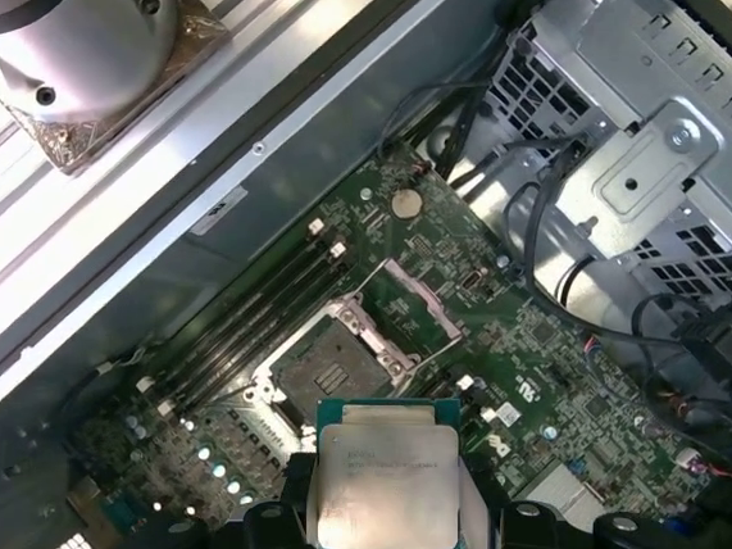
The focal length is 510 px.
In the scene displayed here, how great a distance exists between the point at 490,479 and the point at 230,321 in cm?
23.4

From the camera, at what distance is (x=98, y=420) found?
32.9cm

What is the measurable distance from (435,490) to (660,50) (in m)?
0.25

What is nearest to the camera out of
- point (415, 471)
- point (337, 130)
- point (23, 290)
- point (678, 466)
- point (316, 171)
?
point (415, 471)

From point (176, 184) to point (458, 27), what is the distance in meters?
0.17

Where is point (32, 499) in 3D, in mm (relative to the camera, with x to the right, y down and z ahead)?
(-169, 114, 252)

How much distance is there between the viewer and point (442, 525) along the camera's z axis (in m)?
0.15

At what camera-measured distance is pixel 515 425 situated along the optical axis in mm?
329

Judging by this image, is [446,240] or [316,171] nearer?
[316,171]

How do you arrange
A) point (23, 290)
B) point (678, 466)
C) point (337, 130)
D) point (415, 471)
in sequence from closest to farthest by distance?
1. point (415, 471)
2. point (337, 130)
3. point (678, 466)
4. point (23, 290)

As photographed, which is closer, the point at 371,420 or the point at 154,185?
the point at 371,420

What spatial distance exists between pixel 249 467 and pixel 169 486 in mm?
54

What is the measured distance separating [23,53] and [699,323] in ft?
1.36

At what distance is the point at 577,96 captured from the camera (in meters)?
0.27

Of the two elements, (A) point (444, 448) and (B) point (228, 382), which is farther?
(B) point (228, 382)

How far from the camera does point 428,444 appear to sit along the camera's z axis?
0.16 m

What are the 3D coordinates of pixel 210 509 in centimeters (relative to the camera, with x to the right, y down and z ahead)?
(-10.0, 15.2, 32.5)

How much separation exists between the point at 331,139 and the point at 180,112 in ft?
0.56

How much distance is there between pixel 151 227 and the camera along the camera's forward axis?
18.9cm

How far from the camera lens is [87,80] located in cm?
32.8

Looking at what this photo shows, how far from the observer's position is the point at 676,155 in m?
0.26

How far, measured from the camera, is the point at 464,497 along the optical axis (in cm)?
14.4

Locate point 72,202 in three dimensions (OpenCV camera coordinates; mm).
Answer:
(-214, -53, 366)
